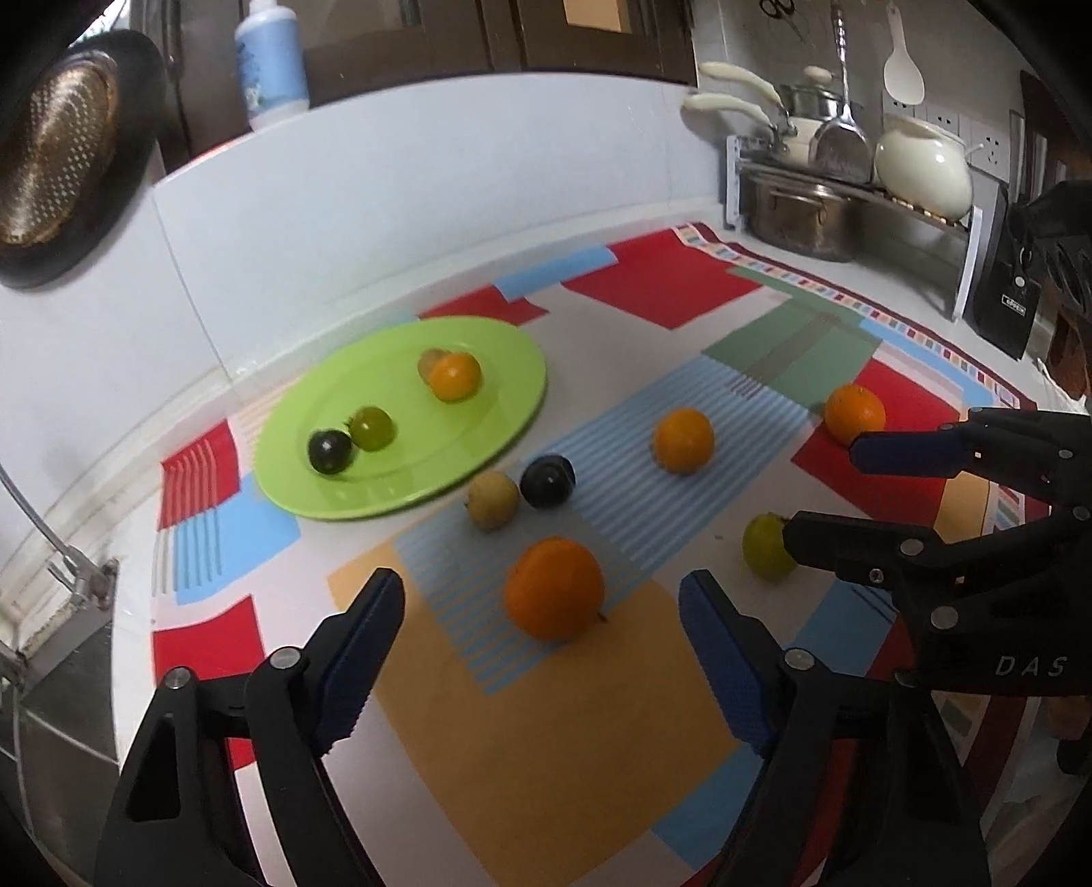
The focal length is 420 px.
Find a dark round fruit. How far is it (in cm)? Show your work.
Location: (547, 482)
Opposite edges: (523, 494), (573, 469)
Size in pixels = √((573 − 523)² + (494 − 469)²) = 56 px
Actual size ≈ 2.7 cm
Distance = focal length × actual size / size in pixels = 420 × 2.7 / 56 = 20.2 cm
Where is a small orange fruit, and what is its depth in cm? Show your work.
Location: (555, 589)
Opposite edges: (532, 637), (579, 544)
Size in pixels = √((579 − 532)² + (637 − 544)²) = 104 px
Actual size ≈ 3.8 cm
Distance = focal length × actual size / size in pixels = 420 × 3.8 / 104 = 15.3 cm
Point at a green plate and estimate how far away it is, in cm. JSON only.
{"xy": [441, 441], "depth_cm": 25.0}
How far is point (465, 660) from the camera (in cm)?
15.6
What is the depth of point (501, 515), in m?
0.19
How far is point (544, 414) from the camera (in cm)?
26.3
